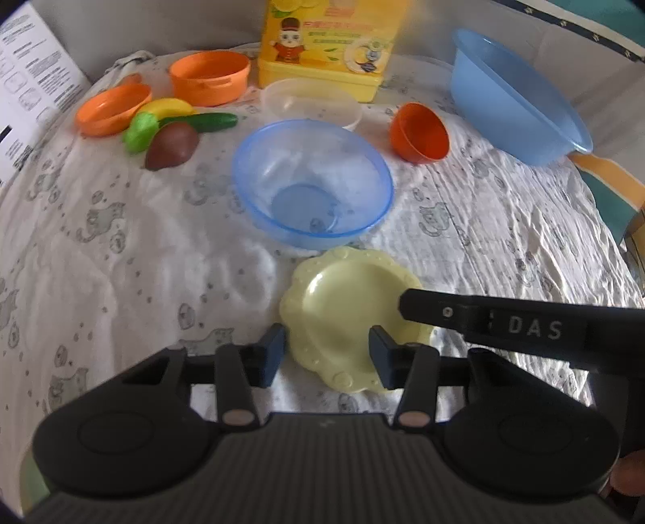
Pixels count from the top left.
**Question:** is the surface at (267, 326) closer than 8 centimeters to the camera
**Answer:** nope

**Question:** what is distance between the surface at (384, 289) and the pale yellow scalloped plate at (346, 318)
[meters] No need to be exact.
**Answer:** The actual distance between the surface at (384, 289) and the pale yellow scalloped plate at (346, 318) is close to 0.03 meters.

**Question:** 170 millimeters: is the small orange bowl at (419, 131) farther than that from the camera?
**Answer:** yep

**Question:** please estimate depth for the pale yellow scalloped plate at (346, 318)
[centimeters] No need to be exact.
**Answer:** The pale yellow scalloped plate at (346, 318) is at a depth of 18 centimeters.

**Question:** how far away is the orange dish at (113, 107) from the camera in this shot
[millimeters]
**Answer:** The orange dish at (113, 107) is at a depth of 246 millimeters.

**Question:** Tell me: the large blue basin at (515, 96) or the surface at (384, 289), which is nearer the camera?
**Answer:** Comparing the large blue basin at (515, 96) with the surface at (384, 289), the nearer to the camera is the surface at (384, 289).

